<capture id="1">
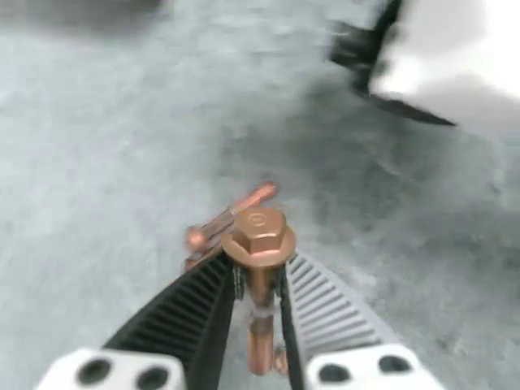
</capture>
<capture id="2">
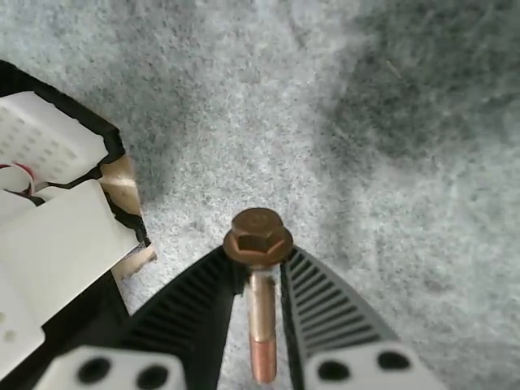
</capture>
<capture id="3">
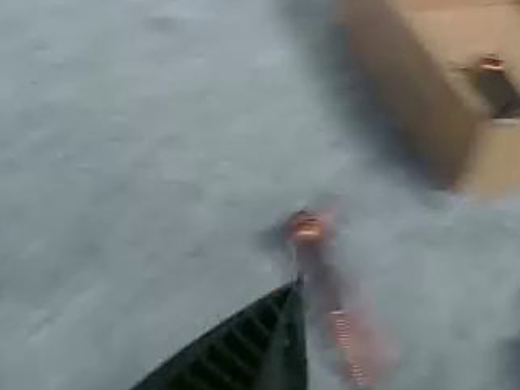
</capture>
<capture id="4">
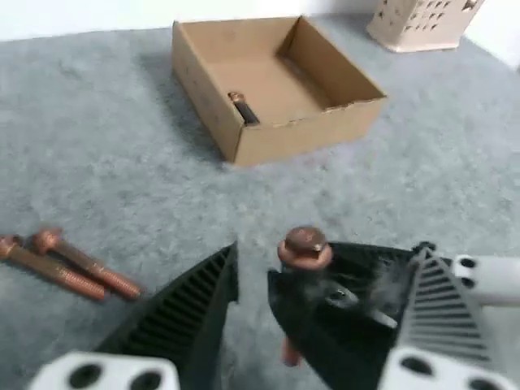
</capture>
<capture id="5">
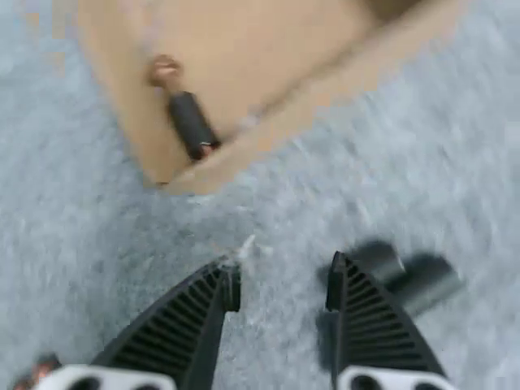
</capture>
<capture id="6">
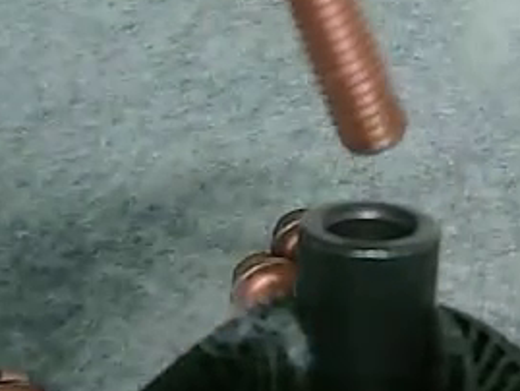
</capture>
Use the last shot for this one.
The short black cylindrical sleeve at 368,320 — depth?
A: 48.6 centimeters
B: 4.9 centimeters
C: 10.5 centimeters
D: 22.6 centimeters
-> C
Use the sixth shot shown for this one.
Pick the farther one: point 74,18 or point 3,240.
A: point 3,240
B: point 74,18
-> B
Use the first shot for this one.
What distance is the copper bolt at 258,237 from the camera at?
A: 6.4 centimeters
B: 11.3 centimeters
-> B
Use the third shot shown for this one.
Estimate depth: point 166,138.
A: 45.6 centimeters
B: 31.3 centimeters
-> B
